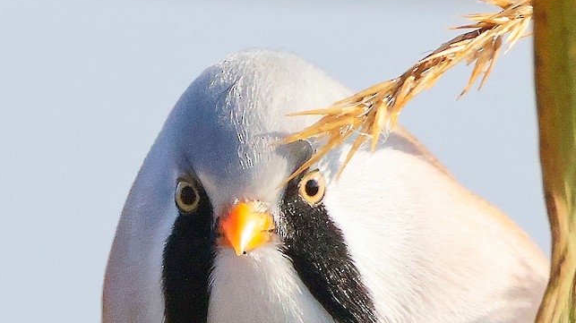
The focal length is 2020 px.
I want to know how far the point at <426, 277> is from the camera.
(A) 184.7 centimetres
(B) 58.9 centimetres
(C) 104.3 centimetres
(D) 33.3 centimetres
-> (D)
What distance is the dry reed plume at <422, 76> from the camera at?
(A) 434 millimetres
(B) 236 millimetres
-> (B)
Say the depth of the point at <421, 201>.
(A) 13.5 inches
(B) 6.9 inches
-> (A)
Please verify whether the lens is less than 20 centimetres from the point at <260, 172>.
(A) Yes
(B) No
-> (B)
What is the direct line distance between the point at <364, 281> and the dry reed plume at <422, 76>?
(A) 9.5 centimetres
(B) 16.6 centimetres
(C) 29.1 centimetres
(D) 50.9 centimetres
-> (A)
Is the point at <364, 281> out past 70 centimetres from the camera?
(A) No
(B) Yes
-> (A)
